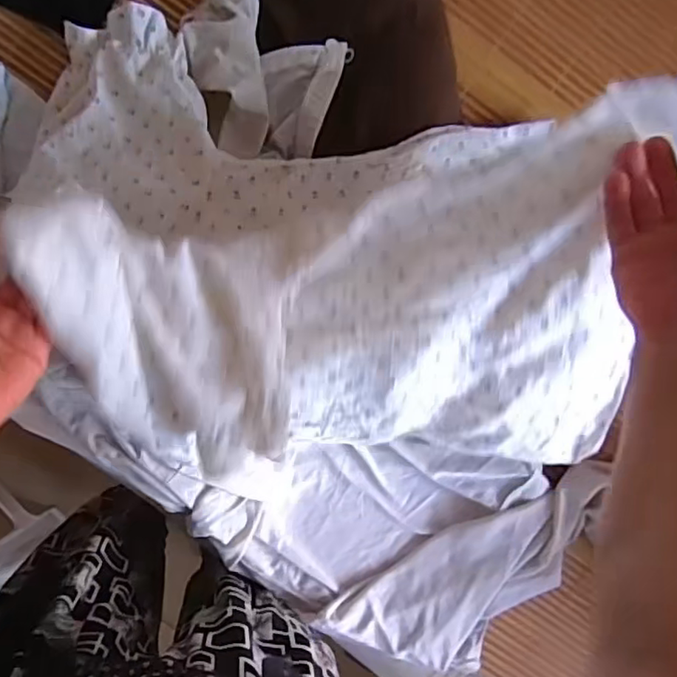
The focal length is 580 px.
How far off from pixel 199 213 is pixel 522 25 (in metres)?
0.353

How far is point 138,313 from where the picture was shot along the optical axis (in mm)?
362

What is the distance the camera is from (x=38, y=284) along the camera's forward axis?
0.315 m

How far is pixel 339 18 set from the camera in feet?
1.767

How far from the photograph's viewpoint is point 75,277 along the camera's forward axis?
0.327 meters

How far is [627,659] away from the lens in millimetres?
280

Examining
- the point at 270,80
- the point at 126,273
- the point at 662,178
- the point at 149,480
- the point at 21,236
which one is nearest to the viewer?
the point at 21,236

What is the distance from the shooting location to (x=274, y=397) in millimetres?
391

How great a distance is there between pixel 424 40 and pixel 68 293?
0.383 m

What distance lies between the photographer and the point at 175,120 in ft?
1.597

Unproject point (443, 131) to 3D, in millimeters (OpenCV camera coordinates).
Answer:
(84, -170, 542)

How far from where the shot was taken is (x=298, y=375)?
1.431 feet

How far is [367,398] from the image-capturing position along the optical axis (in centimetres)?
46.0

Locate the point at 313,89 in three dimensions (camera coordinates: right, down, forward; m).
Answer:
(-0.026, -0.207, 0.532)

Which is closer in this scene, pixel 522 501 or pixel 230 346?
pixel 230 346

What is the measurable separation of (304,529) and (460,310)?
265 millimetres

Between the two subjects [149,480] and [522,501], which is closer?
[149,480]

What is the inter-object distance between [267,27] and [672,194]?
1.156 ft

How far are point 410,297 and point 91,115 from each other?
31.1cm

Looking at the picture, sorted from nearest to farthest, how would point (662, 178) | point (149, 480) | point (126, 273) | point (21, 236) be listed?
point (21, 236) → point (126, 273) → point (662, 178) → point (149, 480)

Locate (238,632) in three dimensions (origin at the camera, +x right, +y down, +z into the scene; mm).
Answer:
(-83, 243, 445)

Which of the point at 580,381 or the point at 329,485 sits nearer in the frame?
the point at 580,381

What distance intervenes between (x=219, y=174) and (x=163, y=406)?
0.198m
